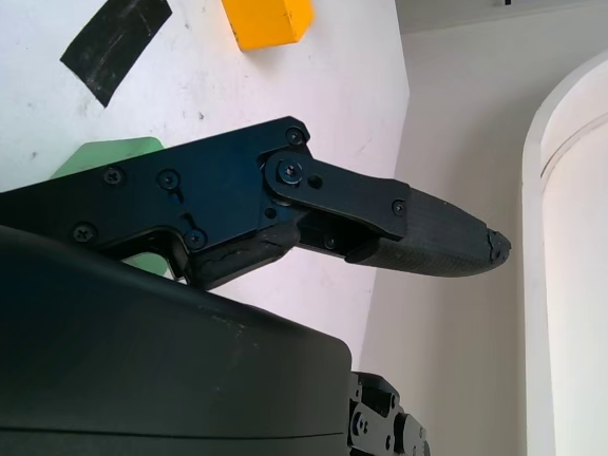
How much distance separates the camera from point column 442, row 368? Roughly is fine.
approximately 0.87 meters
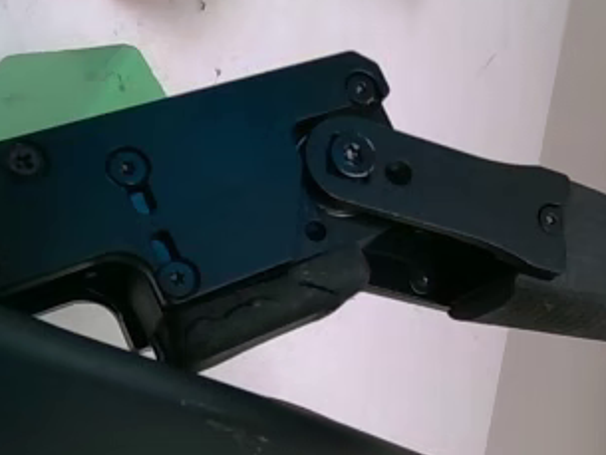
How much distance separates the camera from point column 523, row 86? Roughly is fine.
approximately 0.85 meters
